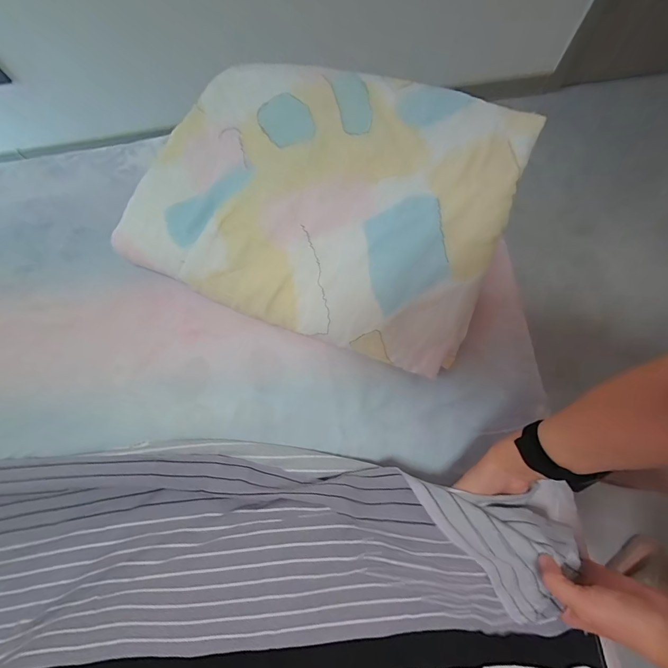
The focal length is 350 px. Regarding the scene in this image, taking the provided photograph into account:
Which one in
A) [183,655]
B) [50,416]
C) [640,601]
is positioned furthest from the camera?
[50,416]

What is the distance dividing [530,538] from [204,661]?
1.554 ft

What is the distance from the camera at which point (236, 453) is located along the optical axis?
55.2 centimetres

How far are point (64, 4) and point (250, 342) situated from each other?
3.128ft

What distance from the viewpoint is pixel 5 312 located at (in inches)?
24.56

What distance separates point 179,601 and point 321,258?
544 mm

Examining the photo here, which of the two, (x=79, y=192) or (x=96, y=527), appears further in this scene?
(x=79, y=192)

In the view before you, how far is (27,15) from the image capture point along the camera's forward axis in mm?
868

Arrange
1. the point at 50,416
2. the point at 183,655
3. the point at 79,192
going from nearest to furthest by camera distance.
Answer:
the point at 183,655
the point at 50,416
the point at 79,192

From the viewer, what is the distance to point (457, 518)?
418 mm

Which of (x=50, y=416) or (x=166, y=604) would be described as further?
(x=50, y=416)

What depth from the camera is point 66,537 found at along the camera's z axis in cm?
53.4

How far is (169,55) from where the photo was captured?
0.87 m

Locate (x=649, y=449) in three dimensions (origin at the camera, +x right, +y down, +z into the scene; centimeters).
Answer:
(27.4, 10.1, 30.5)

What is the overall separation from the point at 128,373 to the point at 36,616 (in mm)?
362

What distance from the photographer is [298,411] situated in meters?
0.58

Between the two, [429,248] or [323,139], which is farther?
[323,139]

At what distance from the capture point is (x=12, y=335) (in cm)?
60.8

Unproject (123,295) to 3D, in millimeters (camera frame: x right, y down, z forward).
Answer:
(-377, -69, 628)

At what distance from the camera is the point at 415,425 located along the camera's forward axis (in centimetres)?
55.9

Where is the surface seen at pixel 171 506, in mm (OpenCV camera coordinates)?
(-248, 262, 533)

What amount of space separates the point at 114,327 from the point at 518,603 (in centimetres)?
70.0

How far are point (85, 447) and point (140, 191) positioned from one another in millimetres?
437
